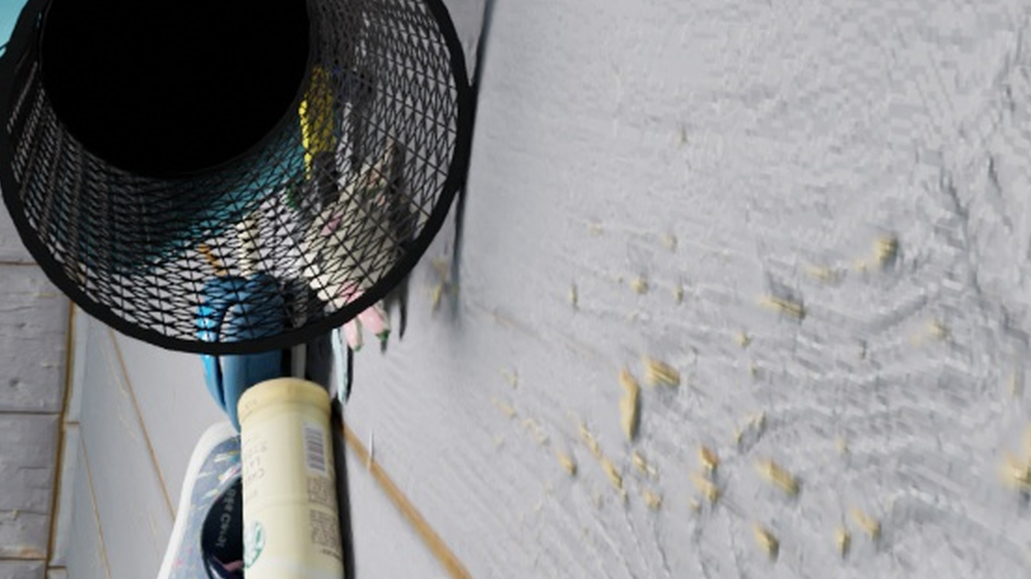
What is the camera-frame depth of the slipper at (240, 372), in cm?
113.7
